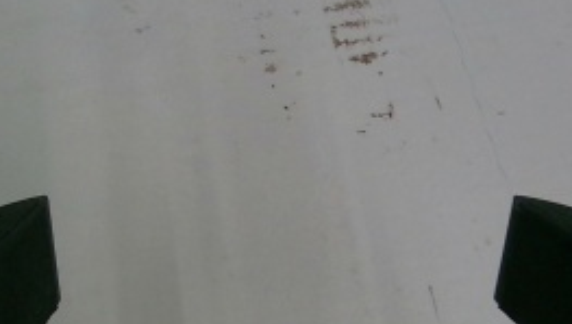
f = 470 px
Query: Depth estimate for pixel (229, 207), please. Measure in mm. Return JSON.
Result: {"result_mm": 218}
Query: Say whether pixel (338, 227) is located less than 350mm from the camera that shot this. Return JSON.
Result: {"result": true}
Query: Does pixel (262, 312) appear closer to the camera than pixel (190, 7) in this picture? Return JSON.
Result: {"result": true}
Query: I want to know how far pixel (229, 207) is from pixel (262, 312). Measure in mm. Return JSON.
Result: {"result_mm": 49}
Query: How far is pixel (188, 248) from where the picture was taken in mm? Return JSON.
Result: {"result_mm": 207}
Query: Please tell me the depth of pixel (183, 303) as seen from the camera. Measure in mm. Return JSON.
Result: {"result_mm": 199}
Query: I'd like the distance from the camera to pixel (118, 68). Measure in mm. Return JSON.
Result: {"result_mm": 224}
